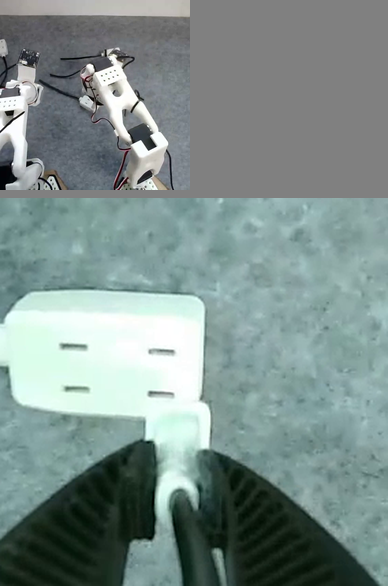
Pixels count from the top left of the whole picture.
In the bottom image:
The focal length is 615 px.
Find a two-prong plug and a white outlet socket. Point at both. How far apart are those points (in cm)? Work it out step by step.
Two-prong plug: at (178, 429), depth ≈ 14.3 cm
White outlet socket: at (101, 353), depth ≈ 15.1 cm
Gap across the image ≈ 2.6 cm
Depth gap = 15.1 − 14.3 = 0.8 cm
Straight-line distance = √(gap across the image² + depth gap²) = √(2.6² + 0.8²) = 2.7 cm
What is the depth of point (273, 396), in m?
0.176
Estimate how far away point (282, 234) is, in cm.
15.6
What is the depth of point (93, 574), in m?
0.091
